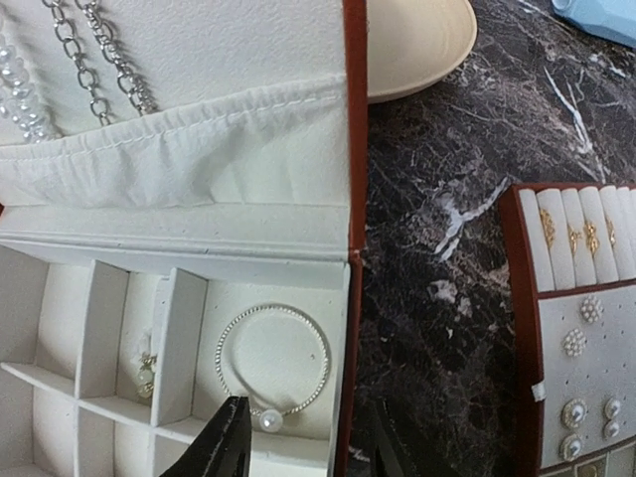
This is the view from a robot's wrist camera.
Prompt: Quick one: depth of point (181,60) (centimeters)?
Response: 7.9 centimeters, roughly.

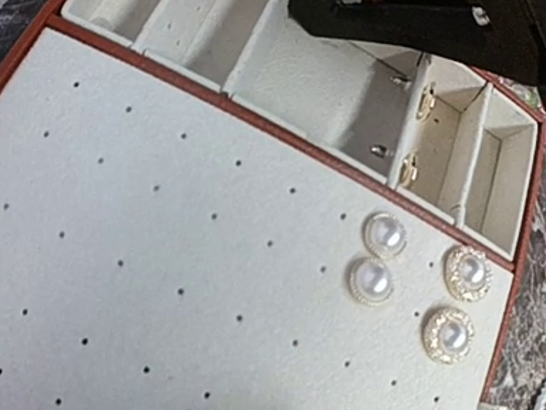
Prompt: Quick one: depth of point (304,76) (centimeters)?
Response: 14.9 centimeters, roughly.

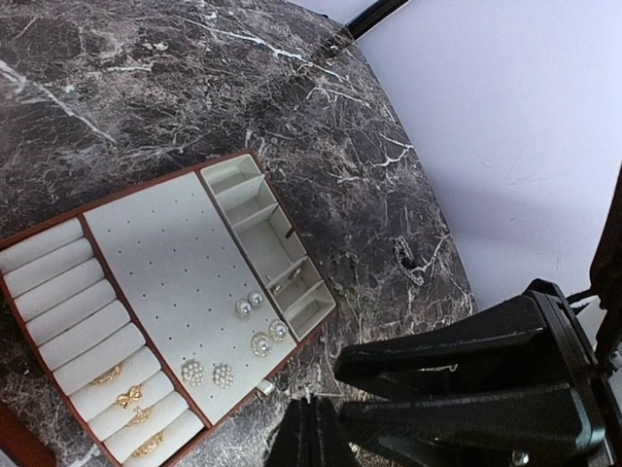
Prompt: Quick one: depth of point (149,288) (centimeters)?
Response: 18.0 centimeters, roughly.

